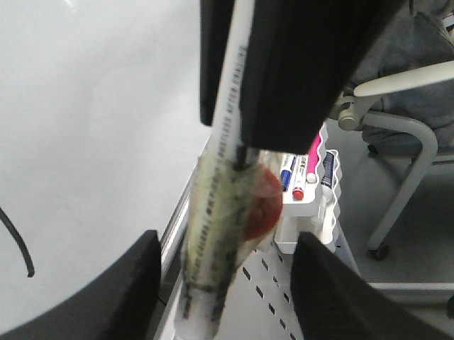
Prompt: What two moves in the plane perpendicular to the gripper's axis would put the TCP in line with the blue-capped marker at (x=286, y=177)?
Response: Right: 3.6in and down: 5.3in.

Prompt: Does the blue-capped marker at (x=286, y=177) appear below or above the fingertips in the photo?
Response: Above.

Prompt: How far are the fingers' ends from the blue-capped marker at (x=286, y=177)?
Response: 15.6in.

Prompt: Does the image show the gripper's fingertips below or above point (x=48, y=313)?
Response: Above.

